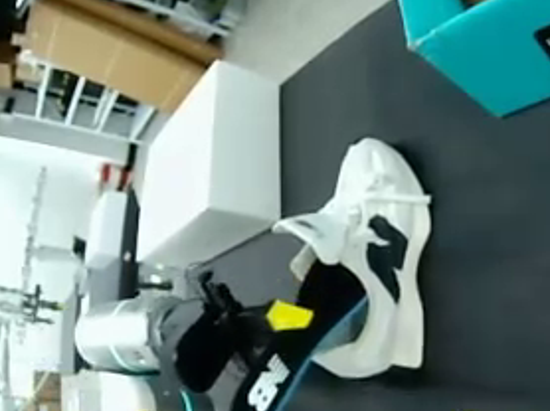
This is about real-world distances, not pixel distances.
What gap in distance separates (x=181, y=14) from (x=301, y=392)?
348.4cm

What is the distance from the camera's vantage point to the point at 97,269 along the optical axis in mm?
2009

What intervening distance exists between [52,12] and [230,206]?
10.712 ft

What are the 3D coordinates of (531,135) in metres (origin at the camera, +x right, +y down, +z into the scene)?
(0.259, -0.082, 0.371)

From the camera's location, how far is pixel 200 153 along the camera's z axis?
709mm

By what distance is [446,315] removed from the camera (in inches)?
16.09

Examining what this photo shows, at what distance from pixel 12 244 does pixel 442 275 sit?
4.93 metres

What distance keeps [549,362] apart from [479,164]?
22.1 centimetres

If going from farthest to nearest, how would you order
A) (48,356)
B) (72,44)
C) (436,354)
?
(48,356) > (72,44) > (436,354)

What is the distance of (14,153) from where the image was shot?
14.668ft

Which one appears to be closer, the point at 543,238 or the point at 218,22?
the point at 543,238

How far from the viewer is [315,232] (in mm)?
408

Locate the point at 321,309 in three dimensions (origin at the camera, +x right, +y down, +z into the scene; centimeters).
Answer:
(4.6, 10.3, 40.7)

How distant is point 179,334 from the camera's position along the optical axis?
41.4cm

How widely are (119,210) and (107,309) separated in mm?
1397

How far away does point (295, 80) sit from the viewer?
78.6 centimetres

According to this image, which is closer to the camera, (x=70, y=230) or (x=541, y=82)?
(x=541, y=82)

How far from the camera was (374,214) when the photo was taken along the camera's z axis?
0.45 m

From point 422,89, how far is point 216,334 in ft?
1.30

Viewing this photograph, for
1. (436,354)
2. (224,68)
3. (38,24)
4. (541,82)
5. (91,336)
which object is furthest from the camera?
(38,24)

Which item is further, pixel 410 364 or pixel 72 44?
pixel 72 44

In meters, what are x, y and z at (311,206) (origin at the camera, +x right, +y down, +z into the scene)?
(0.057, 0.001, 0.655)

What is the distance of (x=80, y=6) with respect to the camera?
296.1 centimetres
